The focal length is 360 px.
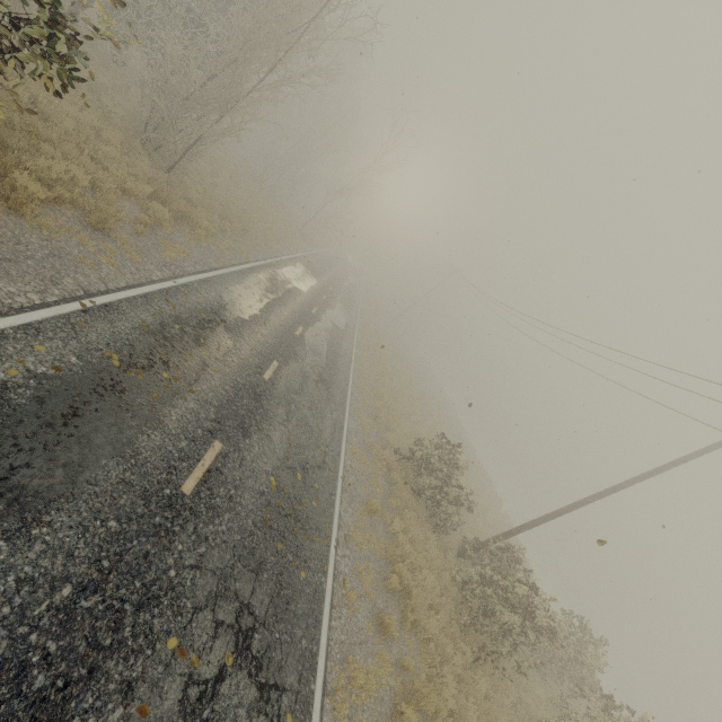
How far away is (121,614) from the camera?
4.14 meters

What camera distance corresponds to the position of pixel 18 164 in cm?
754

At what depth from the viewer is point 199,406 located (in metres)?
7.48

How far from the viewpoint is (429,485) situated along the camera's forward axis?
50.6 ft

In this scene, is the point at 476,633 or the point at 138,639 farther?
the point at 476,633

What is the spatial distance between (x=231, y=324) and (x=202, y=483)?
5.97m

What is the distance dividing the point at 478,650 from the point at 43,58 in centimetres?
1588

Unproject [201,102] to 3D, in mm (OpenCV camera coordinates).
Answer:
(-6339, -10282, 14336)

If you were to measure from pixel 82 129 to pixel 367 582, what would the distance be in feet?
50.5

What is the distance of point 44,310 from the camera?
605 cm

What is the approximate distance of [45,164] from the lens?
26.7 feet

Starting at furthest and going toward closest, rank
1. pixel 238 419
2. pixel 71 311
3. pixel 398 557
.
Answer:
pixel 398 557 > pixel 238 419 > pixel 71 311

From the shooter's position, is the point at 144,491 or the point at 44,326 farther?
the point at 44,326

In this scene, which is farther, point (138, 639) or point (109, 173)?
point (109, 173)

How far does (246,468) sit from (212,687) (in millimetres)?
3547

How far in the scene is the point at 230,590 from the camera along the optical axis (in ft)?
17.9

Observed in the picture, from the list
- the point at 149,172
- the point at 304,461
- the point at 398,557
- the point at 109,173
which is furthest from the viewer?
the point at 149,172

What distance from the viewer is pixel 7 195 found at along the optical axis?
7008 mm

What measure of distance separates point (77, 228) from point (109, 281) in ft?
5.37
